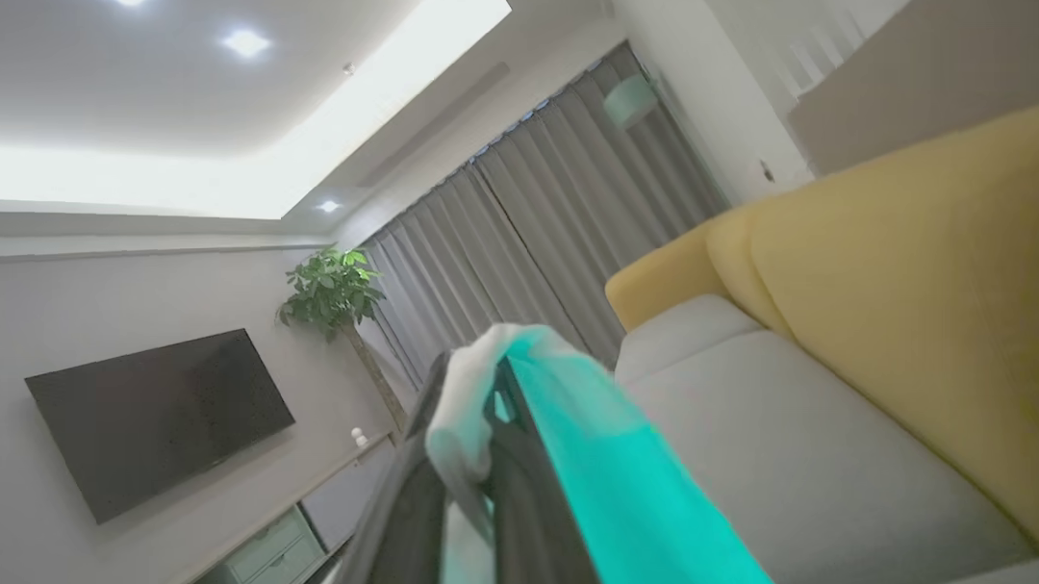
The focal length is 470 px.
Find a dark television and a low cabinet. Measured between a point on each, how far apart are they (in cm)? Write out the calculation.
Dark television: pixel (159, 417), depth ~ 239.0 cm
Low cabinet: pixel (265, 555), depth ~ 226.2 cm
Offset in the image plane ~ 87.5 cm
Depth offset = 239.0 - 226.2 = 12.8 cm
Straight-line distance = sqrt(offset in the image plane**2 + depth offset**2) = sqrt(87.5**2 + 12.8**2) = 88.4 cm
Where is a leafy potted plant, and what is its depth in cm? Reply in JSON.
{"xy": [331, 292], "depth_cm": 373.0}
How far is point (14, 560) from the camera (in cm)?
171.7
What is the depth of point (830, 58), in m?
1.453
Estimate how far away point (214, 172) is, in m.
3.223
